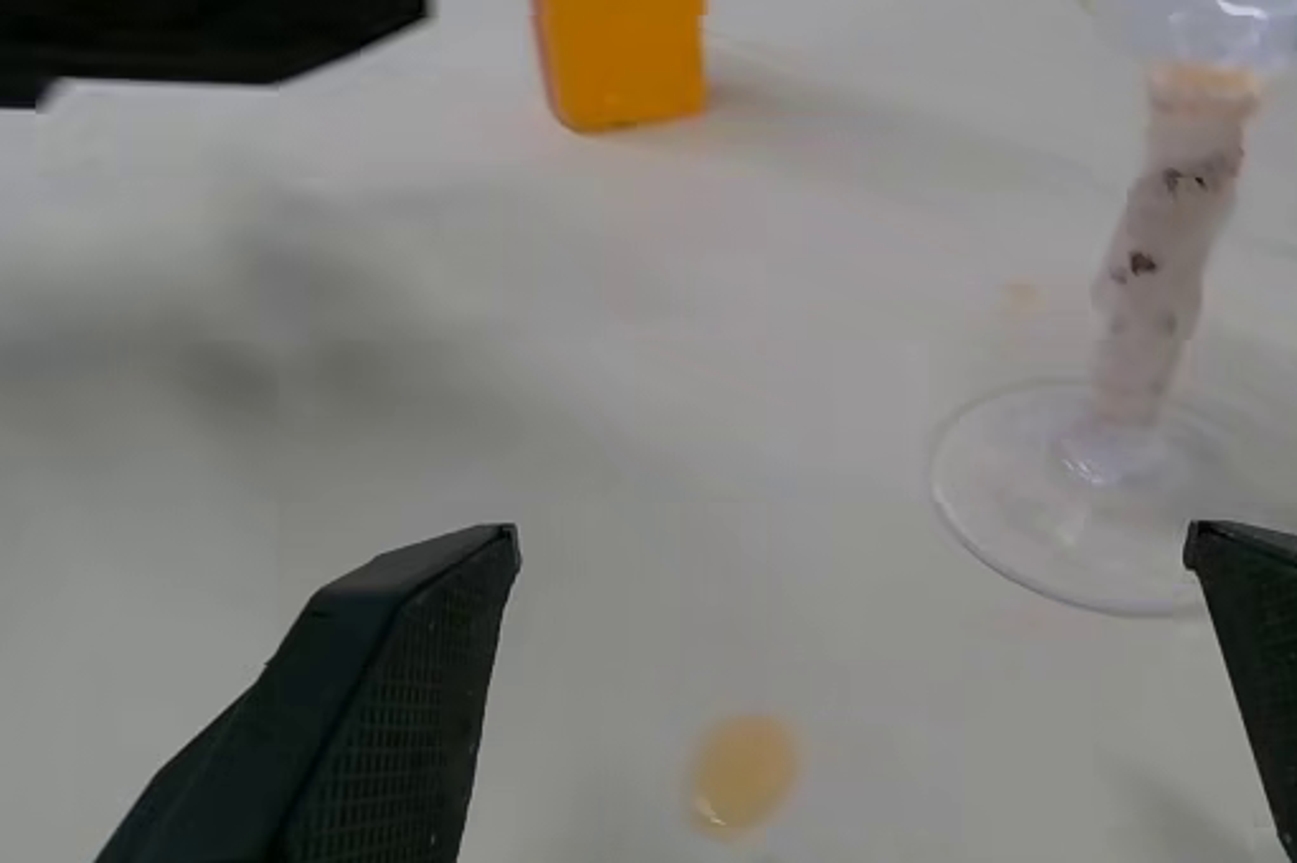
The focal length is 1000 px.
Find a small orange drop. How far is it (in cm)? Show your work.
Location: (744, 772)
Edges: (694, 775), (795, 775)
Size in the image = 795 - 694 = 101 px
Physical size: about 1.6 cm
Depth = focal length * physical size / size in the image = 1000 * 1.6 / 101 = 15.8 cm
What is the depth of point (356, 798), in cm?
6.5
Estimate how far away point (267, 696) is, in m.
0.065
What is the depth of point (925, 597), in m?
0.193
